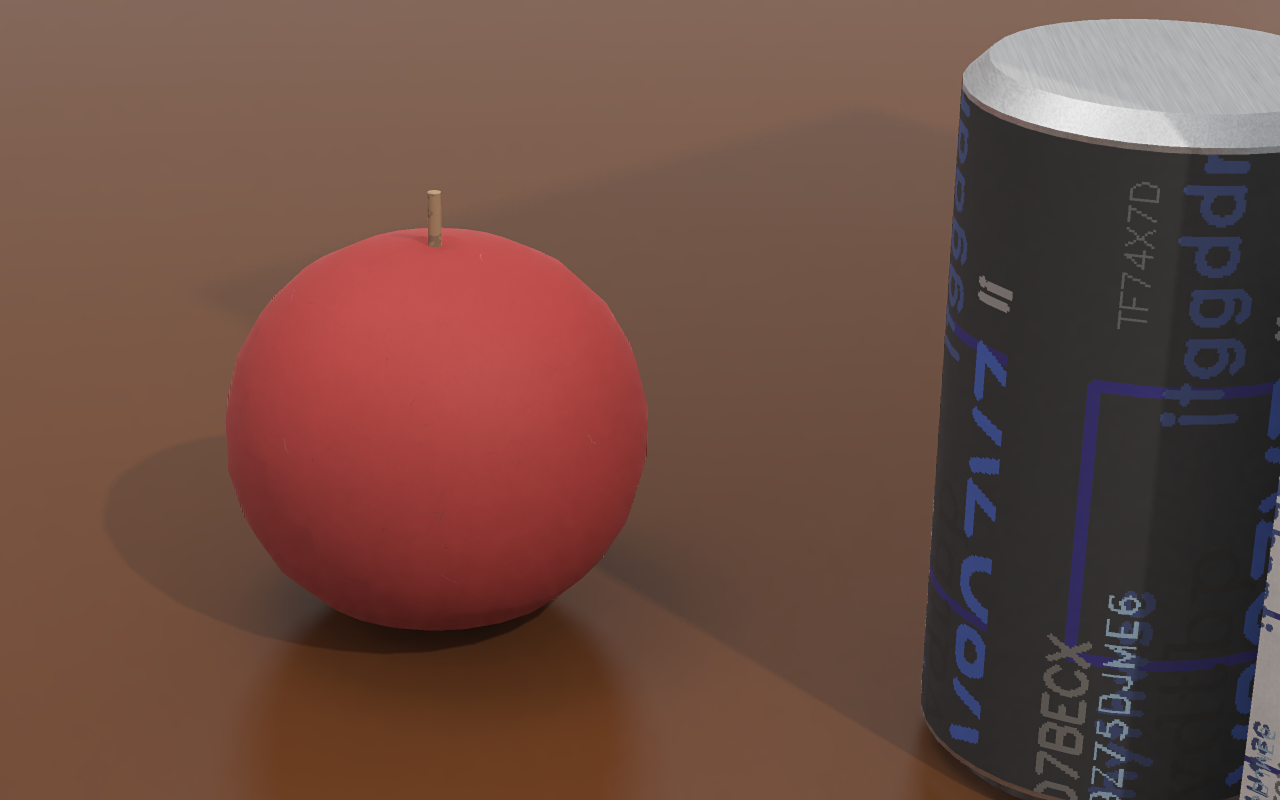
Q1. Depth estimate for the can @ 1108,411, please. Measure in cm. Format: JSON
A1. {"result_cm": 39}

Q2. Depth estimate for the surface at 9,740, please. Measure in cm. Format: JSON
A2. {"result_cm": 44}

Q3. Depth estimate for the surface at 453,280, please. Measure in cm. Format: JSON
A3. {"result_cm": 45}

